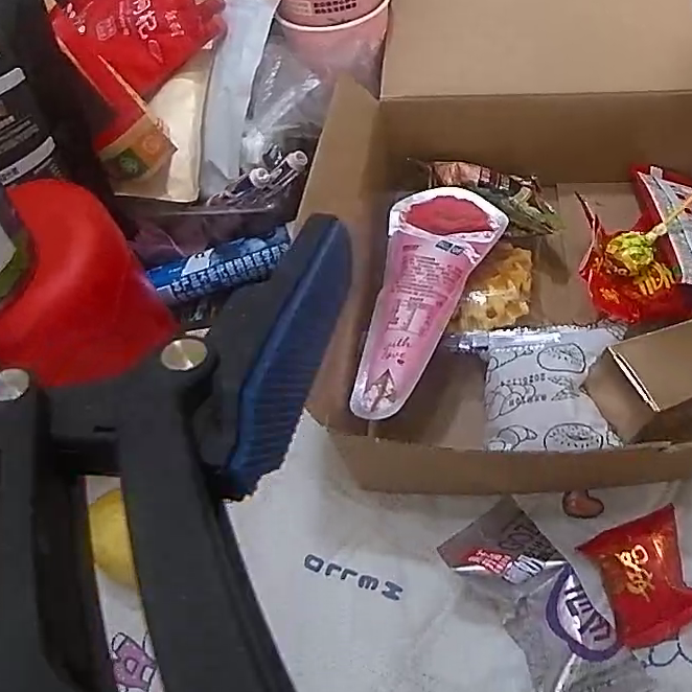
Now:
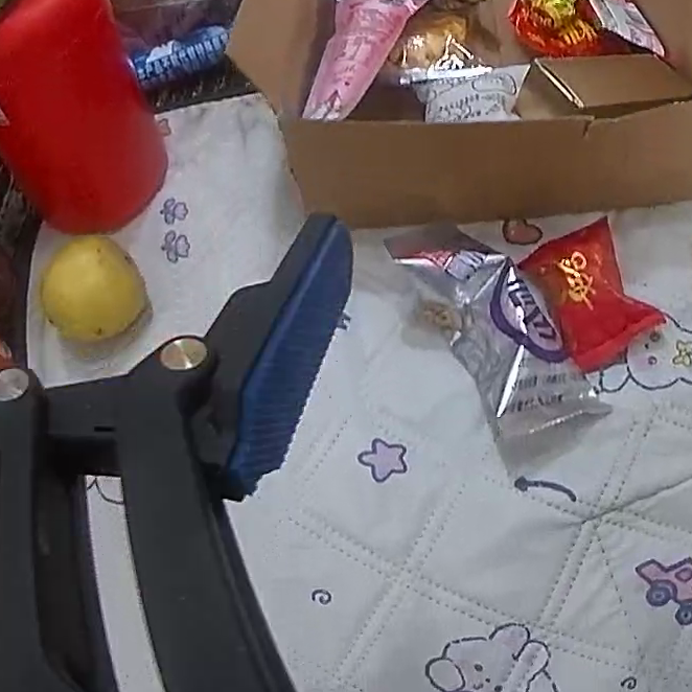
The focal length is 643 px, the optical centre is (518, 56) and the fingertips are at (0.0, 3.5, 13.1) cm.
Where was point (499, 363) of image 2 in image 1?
[551, 662]
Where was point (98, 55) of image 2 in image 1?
[122, 330]
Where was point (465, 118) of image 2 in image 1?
[528, 403]
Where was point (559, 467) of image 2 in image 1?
out of view
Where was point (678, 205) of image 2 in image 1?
out of view
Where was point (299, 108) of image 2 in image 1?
[347, 390]
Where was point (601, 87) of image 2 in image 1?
[679, 378]
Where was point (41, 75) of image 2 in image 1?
[59, 356]
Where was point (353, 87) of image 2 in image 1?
[407, 368]
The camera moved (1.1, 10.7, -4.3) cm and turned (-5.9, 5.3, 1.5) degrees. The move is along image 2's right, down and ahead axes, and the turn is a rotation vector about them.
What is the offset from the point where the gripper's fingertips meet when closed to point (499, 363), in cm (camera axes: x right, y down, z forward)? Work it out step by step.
In image 1: (551, 662)
Lens distortion: too large to triangulate
Estimated depth ≈ 24.9 cm
Right of the camera ≈ -0.8 cm
Down from the camera ≈ 12.9 cm
From the fingertips = (right, down, depth) - fingertips = (-0.8, 12.9, 24.9) - (0.0, 3.5, 13.1) = (-0.8, 9.4, 11.8) cm
Between the fingers? no
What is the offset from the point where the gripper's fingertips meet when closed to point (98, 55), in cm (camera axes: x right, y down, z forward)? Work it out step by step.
In image 1: (122, 330)
Lens distortion: too large to triangulate
Estimated depth ≈ 27.6 cm
Right of the camera ≈ -21.3 cm
Down from the camera ≈ 0.0 cm
From the fingertips = (right, down, depth) - fingertips = (-21.3, 0.0, 27.6) - (0.0, 3.5, 13.1) = (-21.3, -3.5, 14.5) cm
Between the fingers? no
